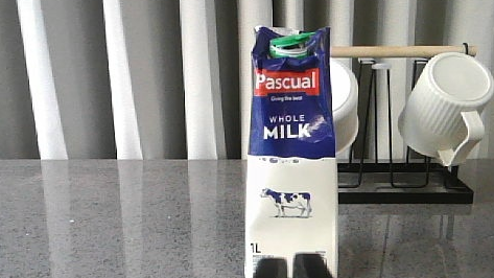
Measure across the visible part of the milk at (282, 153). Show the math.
Physical size ≈ 6.5 cm
Opposite edges: (248, 153), (335, 153)
Apparent size = 335 - 248 = 87 px
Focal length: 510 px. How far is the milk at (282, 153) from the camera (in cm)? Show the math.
Depth = focal length * physical size / apparent size = 510 * 6.5 / 87 = 38.1 cm
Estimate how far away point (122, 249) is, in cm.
48.5
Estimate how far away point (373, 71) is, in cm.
61.9
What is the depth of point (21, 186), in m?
0.671
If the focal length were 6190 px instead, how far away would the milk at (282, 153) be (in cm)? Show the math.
Depth = focal length * physical size / apparent size = 6190 * 6.5 / 87 = 462.5 cm
